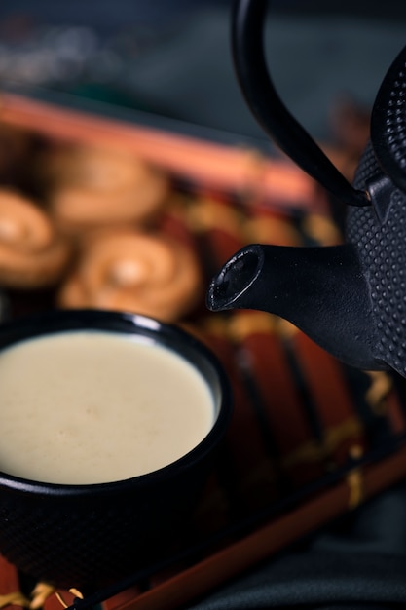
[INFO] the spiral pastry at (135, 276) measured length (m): 0.053
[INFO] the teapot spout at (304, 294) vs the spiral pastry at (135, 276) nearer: teapot spout
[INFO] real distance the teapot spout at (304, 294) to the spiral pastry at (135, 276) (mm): 176
